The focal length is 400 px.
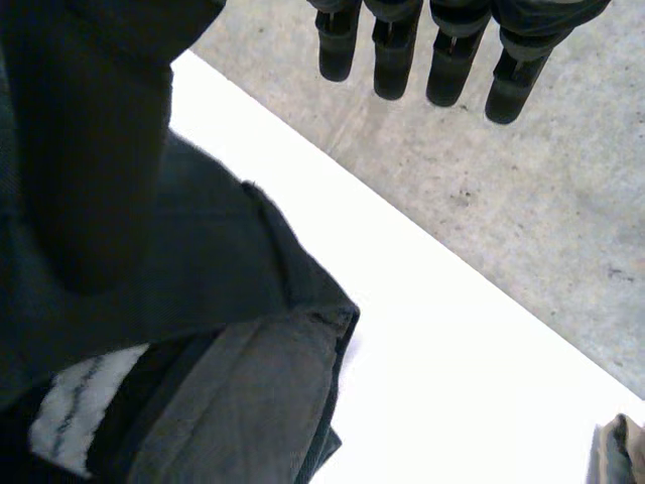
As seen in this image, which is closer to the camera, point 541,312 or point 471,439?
point 471,439

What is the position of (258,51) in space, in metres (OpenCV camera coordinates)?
(-0.100, -0.310, 0.657)

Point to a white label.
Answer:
[72,417]

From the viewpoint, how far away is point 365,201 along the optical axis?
0.56 meters

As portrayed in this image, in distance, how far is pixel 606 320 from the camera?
0.50m

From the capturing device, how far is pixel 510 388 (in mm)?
323

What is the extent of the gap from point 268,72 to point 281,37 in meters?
0.06

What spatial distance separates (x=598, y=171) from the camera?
1.570 ft

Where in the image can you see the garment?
[201, 271]

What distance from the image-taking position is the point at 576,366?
464 millimetres

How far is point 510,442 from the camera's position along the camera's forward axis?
0.873 ft

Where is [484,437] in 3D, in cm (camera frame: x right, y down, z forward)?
(10.7, 12.8, 25.5)

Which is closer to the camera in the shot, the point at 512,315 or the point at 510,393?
the point at 510,393

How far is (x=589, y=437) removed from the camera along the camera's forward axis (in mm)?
333

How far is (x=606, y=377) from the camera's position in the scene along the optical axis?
1.628ft

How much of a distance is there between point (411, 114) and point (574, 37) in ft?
0.68

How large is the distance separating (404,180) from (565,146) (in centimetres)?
20.8

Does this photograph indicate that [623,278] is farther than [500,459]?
Yes

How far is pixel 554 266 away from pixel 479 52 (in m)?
0.30
